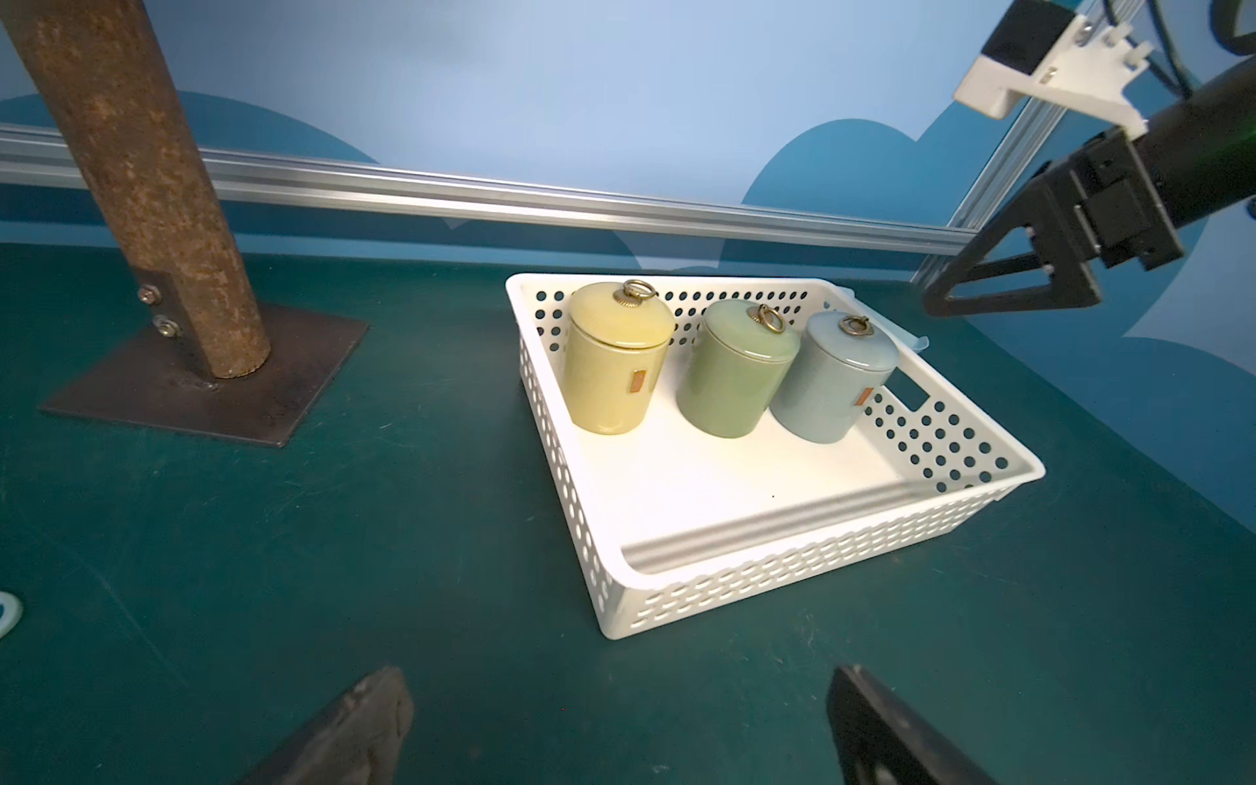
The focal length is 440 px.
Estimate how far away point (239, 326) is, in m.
0.293
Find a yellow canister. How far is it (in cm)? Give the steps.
Location: (621, 320)
Endpoints: (565, 350), (662, 361)
Span in pixels = √((662 − 565)² + (361 − 350)²) = 98 px
Actual span ≈ 7.1 cm
Distance from the camera = focal length × actual span ÷ span in pixels = 440 × 7.1 ÷ 98 = 31.9 cm
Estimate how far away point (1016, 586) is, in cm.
33.3
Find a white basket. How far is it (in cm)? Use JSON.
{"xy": [704, 519], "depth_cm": 31.1}
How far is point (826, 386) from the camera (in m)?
0.360
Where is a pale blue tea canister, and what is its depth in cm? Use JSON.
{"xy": [848, 355], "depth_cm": 34.2}
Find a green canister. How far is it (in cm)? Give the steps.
Location: (748, 347)
Endpoints: (692, 353), (779, 384)
Span in pixels = √((779 − 692)² + (384 − 353)²) = 92 px
Actual span ≈ 7.0 cm
Distance from the camera = focal length × actual span ÷ span in pixels = 440 × 7.0 ÷ 92 = 33.5 cm
